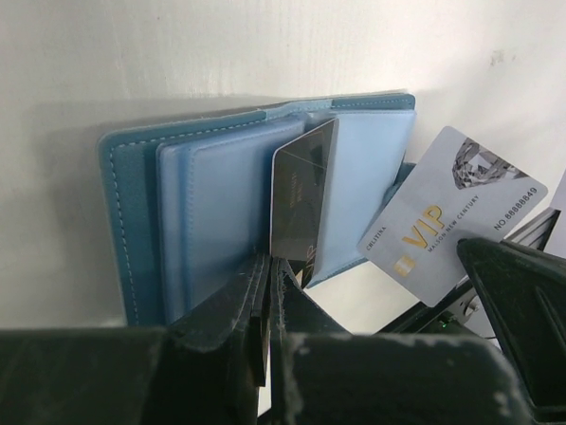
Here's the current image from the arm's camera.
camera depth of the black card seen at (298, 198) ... 15.0 centimetres
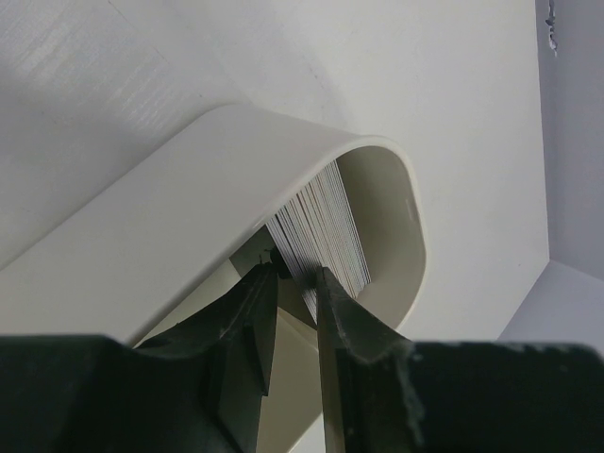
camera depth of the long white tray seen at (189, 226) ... 10.3 centimetres
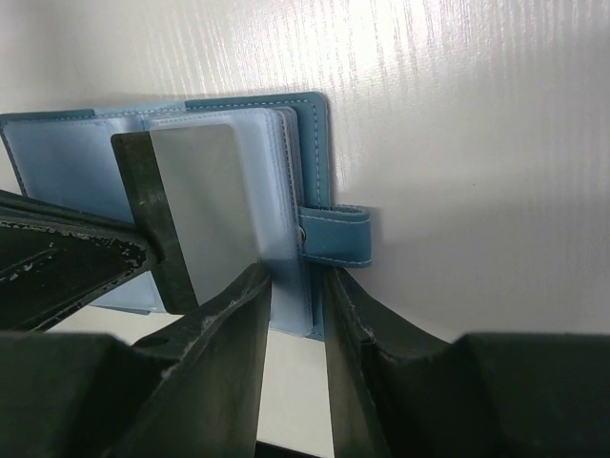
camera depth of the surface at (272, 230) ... 14.1 centimetres
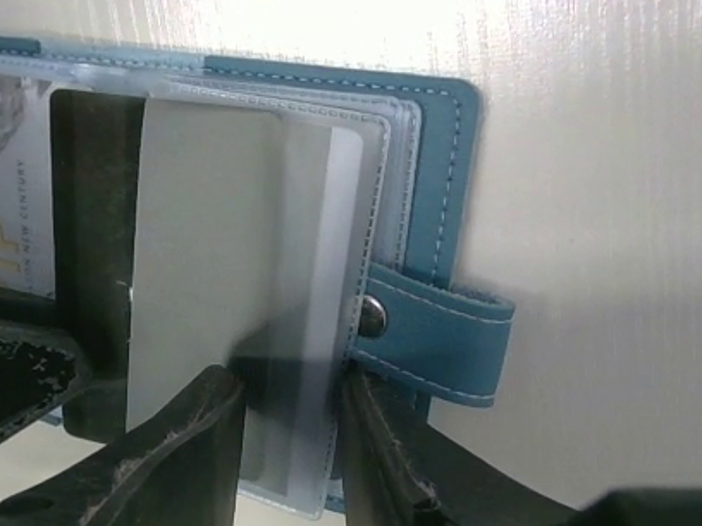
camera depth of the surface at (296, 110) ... 13.5 centimetres
